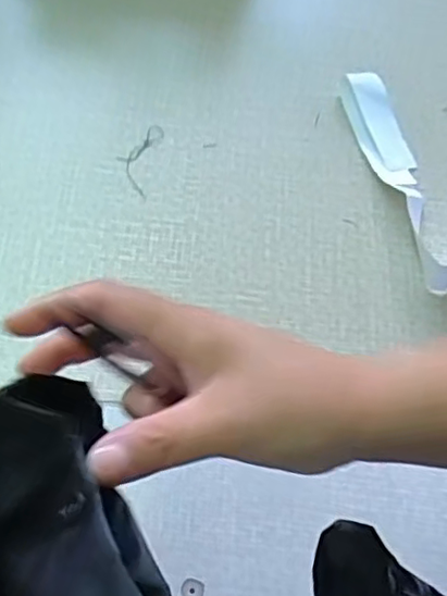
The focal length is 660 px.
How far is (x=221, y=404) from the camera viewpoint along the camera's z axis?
0.769 feet

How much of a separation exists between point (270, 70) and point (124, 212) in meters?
0.197

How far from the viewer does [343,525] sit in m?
0.316

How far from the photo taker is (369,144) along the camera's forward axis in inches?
22.30

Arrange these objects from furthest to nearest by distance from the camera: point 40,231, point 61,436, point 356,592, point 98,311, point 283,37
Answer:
1. point 283,37
2. point 40,231
3. point 356,592
4. point 98,311
5. point 61,436

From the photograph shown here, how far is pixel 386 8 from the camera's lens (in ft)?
2.145

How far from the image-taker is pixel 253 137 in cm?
56.2

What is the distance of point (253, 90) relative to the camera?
58.4 cm

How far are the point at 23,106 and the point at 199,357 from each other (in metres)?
0.397

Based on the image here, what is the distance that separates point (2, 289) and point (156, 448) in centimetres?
29.3

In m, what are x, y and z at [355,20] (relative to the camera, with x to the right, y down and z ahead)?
(0.117, -0.252, 0.633)

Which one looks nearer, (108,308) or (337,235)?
(108,308)

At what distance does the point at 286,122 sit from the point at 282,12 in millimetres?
139

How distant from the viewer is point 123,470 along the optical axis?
225 mm

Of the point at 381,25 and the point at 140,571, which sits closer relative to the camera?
the point at 140,571

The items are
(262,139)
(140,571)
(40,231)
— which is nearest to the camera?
(140,571)

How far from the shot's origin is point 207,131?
0.559 m

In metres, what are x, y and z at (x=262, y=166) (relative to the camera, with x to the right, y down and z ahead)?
(0.030, -0.106, 0.550)

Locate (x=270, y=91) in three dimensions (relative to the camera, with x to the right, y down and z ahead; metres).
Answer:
(0.038, -0.177, 0.586)

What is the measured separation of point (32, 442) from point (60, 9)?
0.492m

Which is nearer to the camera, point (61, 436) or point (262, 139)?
point (61, 436)

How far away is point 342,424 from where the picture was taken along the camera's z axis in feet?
0.824

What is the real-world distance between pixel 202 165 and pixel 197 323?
0.305 metres
